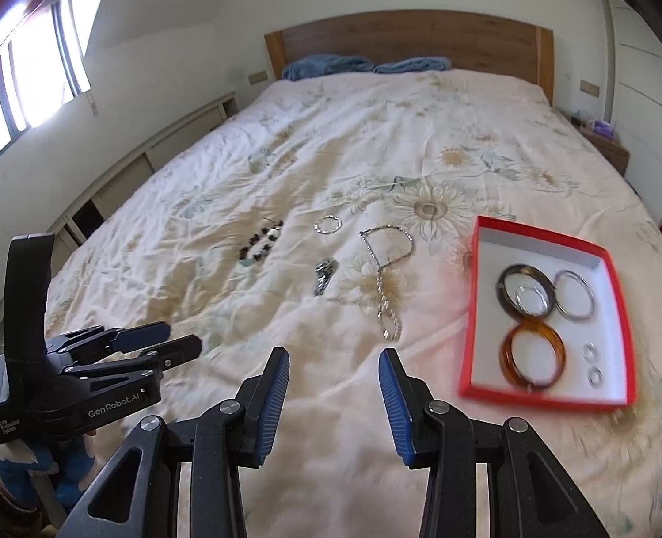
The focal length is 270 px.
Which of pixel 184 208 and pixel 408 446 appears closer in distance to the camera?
pixel 408 446

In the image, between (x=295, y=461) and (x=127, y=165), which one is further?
(x=127, y=165)

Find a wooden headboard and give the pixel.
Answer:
(406, 42)

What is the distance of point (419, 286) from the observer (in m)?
0.291

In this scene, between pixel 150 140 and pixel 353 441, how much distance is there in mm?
1846

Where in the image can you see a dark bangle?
(504, 278)

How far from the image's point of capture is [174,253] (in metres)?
0.420

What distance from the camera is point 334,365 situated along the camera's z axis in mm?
252

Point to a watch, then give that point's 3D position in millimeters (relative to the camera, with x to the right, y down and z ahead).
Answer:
(325, 272), at (-7, 4, 339)

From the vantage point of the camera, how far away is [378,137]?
59.2cm

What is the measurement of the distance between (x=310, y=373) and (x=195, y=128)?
78.48 inches

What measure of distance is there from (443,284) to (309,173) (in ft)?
1.070

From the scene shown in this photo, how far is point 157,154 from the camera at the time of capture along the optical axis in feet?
4.478

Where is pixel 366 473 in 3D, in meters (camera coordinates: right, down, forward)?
(0.028, 0.163, 0.172)

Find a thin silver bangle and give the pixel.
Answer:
(328, 225)

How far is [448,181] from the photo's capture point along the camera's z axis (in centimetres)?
41.0

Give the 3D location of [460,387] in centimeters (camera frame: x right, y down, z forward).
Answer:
(11.2, 10.0, 20.0)

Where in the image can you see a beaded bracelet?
[260, 245]

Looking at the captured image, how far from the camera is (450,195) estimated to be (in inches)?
15.10

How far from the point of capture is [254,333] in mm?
295

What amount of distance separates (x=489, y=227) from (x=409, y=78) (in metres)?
1.105

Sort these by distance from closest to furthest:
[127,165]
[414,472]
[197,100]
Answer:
[414,472], [127,165], [197,100]

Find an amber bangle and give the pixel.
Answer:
(531, 353)
